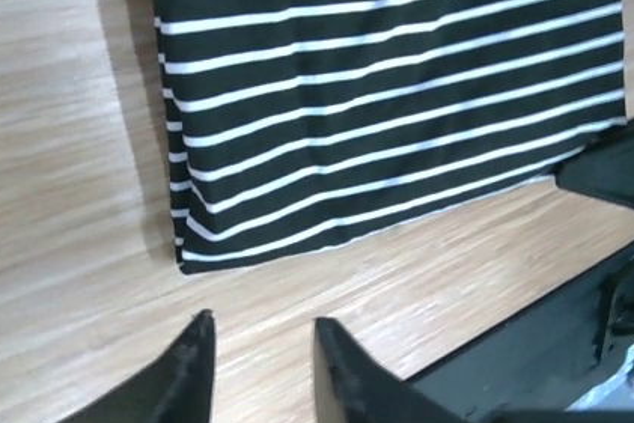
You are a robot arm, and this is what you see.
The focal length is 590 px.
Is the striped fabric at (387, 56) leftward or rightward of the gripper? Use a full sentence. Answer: Relative to the end effector, the striped fabric falls on the right.
